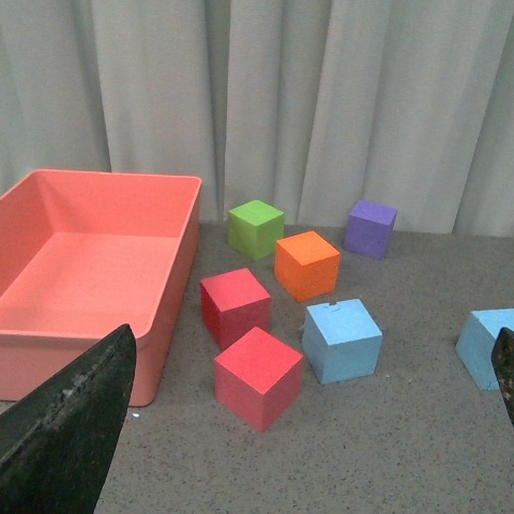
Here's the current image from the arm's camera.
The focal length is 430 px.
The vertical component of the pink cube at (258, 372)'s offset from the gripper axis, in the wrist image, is 20.7 centimeters down.
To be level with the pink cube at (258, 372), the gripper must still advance 20.2 centimeters.
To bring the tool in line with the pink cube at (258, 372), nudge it left.
